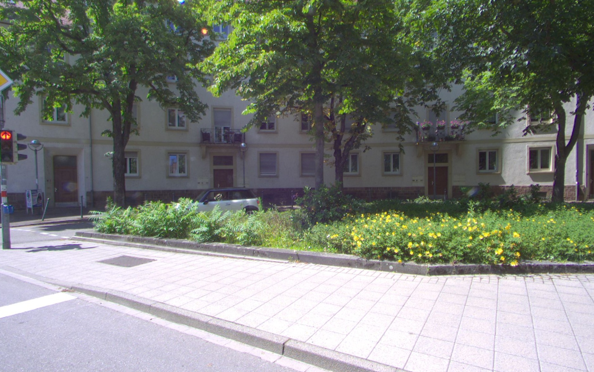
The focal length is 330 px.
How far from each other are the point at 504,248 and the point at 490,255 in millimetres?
208

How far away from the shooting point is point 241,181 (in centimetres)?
2360

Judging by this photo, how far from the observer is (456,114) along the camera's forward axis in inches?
932

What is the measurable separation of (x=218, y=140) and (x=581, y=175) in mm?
23344

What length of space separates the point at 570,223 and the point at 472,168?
19.1 m

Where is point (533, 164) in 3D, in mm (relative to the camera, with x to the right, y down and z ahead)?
(15849, -1391, 22839)

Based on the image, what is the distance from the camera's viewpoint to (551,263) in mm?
4884

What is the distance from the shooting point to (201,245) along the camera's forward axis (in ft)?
23.7

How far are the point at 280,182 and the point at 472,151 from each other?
528 inches

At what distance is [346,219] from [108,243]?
629 centimetres

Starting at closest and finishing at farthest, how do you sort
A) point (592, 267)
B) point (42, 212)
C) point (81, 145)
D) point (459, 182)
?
point (592, 267) < point (42, 212) < point (81, 145) < point (459, 182)

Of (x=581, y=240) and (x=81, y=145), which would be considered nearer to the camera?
(x=581, y=240)

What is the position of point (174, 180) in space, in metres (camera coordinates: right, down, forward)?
(-8.24, -0.38, 22.27)

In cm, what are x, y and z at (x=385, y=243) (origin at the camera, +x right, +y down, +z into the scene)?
(144, 90, 546)

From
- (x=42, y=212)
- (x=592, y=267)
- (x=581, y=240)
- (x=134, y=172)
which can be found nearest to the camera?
(x=592, y=267)

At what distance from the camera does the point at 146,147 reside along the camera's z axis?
850 inches

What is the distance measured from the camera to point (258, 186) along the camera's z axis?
2385 cm

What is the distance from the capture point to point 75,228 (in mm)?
12144

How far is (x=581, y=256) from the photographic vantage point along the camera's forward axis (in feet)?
15.9

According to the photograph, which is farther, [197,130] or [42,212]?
[197,130]

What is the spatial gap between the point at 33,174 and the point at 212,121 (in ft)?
35.4

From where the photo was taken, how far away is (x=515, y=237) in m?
5.01
